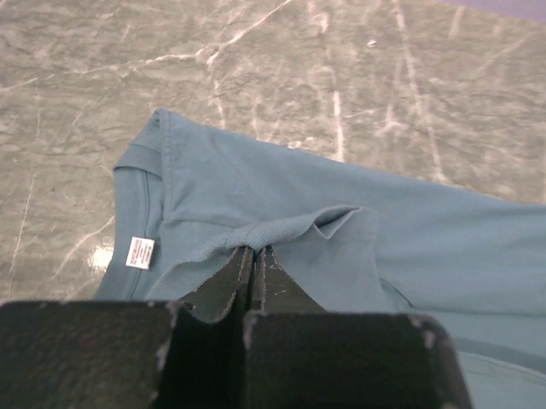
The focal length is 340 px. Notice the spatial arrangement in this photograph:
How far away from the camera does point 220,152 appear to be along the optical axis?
32.9 cm

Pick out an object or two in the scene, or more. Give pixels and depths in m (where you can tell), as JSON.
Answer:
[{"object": "cloth", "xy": [358, 247]}, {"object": "small white label", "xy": [141, 252], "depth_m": 0.291}]

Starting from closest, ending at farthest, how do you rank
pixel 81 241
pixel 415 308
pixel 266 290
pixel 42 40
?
pixel 266 290, pixel 81 241, pixel 415 308, pixel 42 40

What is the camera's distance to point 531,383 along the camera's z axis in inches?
11.85

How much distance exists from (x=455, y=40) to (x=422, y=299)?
327 mm

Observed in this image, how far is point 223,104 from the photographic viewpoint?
1.134ft

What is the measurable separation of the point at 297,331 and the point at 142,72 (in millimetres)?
372

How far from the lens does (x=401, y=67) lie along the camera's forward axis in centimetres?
39.1

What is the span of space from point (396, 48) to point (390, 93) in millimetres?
66

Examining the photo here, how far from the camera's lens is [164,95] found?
1.113ft

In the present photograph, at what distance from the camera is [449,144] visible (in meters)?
0.371

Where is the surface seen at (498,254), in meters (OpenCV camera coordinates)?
(0.233, 0.049, 0.340)

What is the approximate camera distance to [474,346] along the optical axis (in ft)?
1.016

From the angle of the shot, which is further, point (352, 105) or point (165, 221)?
point (352, 105)

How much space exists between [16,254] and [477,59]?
540mm

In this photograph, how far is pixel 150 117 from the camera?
0.329m

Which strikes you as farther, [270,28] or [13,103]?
[270,28]

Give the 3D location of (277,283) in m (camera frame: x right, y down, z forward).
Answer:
(0.002, 0.021, 0.093)
